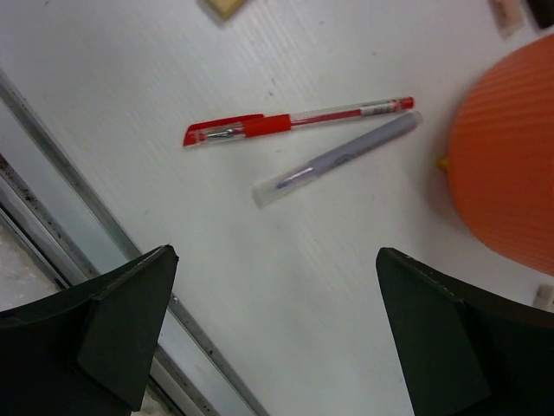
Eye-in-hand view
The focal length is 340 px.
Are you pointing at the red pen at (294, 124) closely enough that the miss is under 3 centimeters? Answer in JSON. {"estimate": true}
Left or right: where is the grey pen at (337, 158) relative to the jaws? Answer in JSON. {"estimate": "right"}
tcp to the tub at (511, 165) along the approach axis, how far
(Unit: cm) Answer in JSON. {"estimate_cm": 4}
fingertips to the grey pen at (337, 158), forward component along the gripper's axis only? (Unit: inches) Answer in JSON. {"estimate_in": 3}
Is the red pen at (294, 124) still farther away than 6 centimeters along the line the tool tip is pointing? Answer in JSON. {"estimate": true}
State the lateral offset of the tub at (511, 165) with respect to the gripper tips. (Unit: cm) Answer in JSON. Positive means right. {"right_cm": 11}
